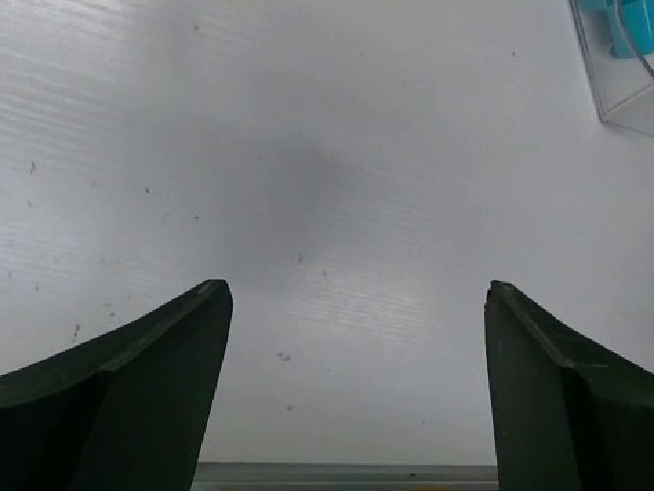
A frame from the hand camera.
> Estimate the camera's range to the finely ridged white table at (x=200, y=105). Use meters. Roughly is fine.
0.27 meters
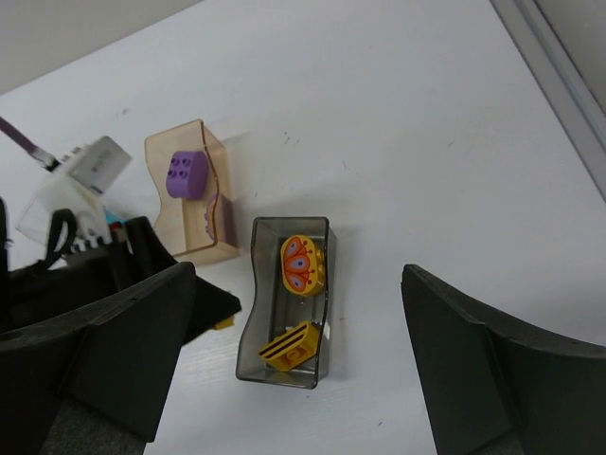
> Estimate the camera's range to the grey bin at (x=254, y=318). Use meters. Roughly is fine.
0.38 meters
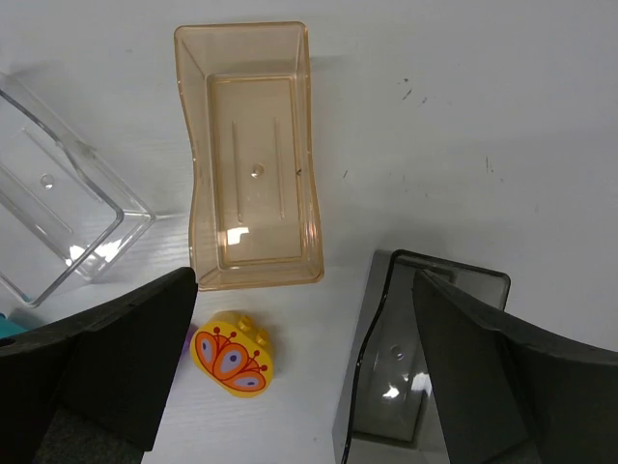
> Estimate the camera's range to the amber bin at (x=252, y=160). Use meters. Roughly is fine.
0.29 meters
